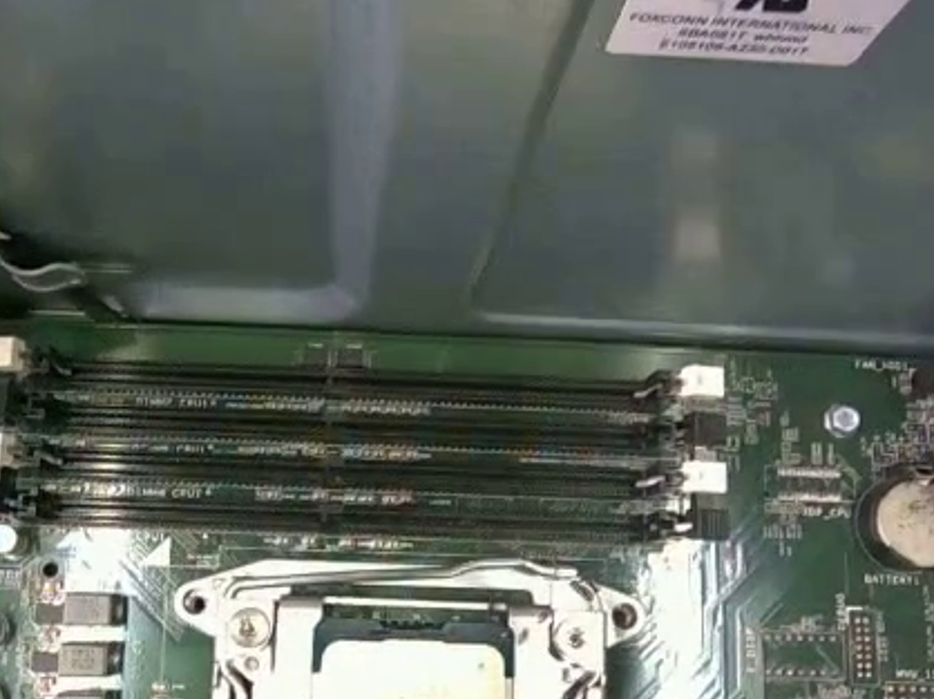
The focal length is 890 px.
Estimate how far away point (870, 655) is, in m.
0.200
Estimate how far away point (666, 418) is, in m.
0.196
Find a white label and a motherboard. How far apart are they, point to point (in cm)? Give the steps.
White label: pixel (696, 5), depth ≈ 9.8 cm
Motherboard: pixel (63, 617), depth ≈ 18.9 cm
Difference in the image plane ≈ 13.2 cm
Depth difference = 18.9 - 9.8 = 9.1 cm
Total distance = sqrt(difference in the image plane^2 + depth difference^2) = sqrt(13.2^2 + 9.1^2) = 16.0 cm
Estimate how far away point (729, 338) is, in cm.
20.6
